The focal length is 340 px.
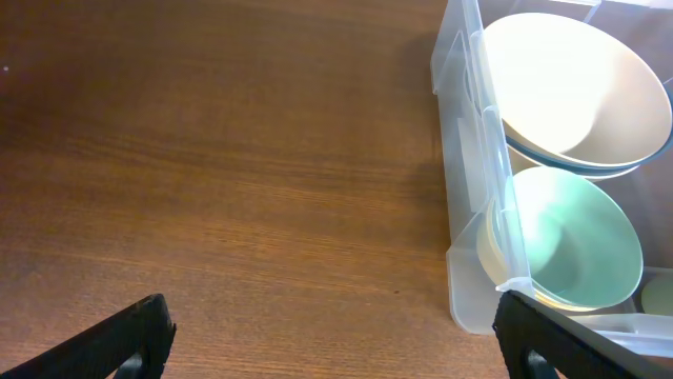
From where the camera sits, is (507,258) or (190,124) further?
(190,124)

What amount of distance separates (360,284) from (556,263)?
18.5cm

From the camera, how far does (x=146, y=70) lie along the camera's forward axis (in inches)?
15.98

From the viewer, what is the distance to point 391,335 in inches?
11.53

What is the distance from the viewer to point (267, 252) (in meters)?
0.316

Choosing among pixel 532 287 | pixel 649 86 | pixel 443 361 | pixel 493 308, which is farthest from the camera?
pixel 649 86

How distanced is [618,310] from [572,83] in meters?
0.255

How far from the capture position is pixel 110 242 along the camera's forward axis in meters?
0.307

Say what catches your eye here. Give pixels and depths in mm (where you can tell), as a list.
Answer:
- bin wall [469,158]
- cream bowl [573,78]: 403 mm
- teal bowl [578,237]: 312 mm

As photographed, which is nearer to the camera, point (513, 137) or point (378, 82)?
point (513, 137)

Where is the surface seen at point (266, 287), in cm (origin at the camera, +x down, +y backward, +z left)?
(8.6, -30.2, 6.2)

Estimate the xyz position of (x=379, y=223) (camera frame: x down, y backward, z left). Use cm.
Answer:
(3.3, -34.1, -4.2)

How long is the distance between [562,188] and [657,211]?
169mm

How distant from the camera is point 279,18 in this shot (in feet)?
1.545

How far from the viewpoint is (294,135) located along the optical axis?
15.00 inches

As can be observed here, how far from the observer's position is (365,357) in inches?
11.12

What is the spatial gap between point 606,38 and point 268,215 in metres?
0.423

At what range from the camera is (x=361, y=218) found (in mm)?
341
